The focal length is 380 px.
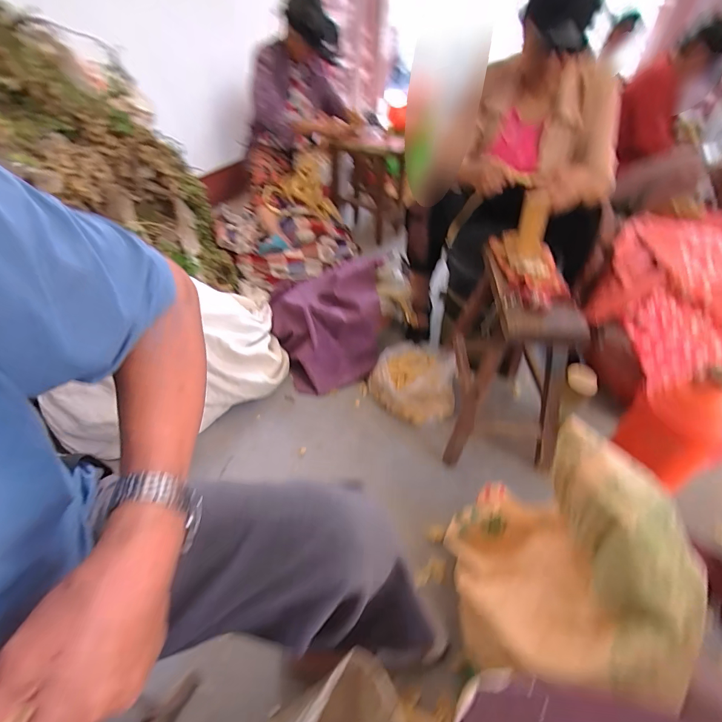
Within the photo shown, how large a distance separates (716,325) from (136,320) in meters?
1.28

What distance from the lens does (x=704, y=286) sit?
3.294 feet

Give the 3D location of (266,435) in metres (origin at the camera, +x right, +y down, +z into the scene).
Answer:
(-0.267, 0.212, 1.082)

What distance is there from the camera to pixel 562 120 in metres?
1.15

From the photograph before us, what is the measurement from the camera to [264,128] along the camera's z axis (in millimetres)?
1970

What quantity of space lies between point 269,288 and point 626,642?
1481 mm

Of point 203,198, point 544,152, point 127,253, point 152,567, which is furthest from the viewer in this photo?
point 203,198

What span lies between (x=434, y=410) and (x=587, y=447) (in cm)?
52.8

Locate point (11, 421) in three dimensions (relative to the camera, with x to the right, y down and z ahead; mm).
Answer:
(-203, 35, 221)

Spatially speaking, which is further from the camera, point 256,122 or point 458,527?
point 256,122

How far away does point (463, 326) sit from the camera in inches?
42.91

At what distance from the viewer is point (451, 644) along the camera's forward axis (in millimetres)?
660

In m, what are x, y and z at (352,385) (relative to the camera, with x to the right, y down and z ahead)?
(-0.027, 0.075, 1.162)

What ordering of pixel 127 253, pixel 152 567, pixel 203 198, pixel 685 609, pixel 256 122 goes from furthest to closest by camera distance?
1. pixel 256 122
2. pixel 203 198
3. pixel 685 609
4. pixel 127 253
5. pixel 152 567

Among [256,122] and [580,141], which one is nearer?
[580,141]

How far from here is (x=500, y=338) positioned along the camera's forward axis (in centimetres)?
74.1

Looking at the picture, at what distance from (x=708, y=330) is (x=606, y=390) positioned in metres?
0.30

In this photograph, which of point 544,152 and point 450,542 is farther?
point 544,152

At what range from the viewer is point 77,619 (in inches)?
8.24

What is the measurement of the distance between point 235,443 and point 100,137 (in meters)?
0.92

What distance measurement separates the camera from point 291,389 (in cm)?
115.5

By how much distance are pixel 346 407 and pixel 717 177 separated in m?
2.42

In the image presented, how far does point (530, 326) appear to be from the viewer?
2.292 ft
